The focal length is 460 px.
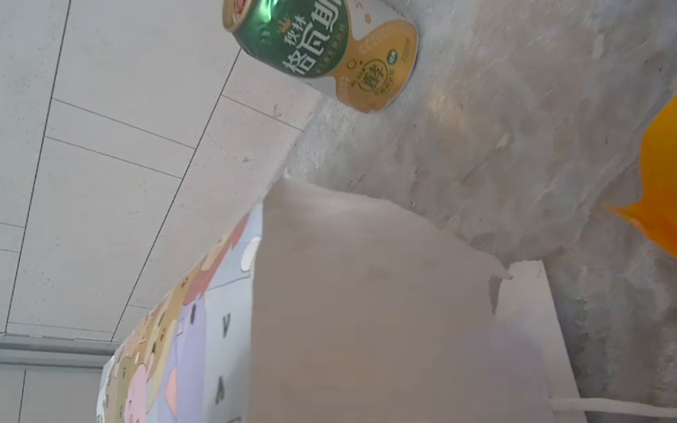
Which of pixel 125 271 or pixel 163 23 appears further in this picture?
pixel 125 271

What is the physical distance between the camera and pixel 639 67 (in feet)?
0.664

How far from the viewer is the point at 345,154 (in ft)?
1.214

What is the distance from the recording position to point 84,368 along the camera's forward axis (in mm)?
567

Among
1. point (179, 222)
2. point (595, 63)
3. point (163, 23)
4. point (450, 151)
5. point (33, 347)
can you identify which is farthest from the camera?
point (33, 347)

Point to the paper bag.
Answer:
(375, 341)

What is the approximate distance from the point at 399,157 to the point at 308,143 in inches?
5.03

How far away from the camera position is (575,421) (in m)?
0.180

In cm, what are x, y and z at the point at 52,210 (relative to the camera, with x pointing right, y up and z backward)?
(-28.9, -0.2, -46.4)

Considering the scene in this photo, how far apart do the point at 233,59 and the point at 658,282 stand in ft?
1.146

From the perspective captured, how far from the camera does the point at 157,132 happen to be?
0.436 meters

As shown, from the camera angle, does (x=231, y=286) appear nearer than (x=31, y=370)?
Yes

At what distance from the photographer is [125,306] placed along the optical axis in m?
0.587

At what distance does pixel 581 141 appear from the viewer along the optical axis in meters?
0.214

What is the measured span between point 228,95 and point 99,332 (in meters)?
0.379

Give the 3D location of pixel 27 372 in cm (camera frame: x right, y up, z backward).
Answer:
(-37.6, -18.3, -52.9)

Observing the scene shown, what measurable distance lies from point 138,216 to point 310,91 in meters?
0.225

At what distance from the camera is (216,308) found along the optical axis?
0.123 metres
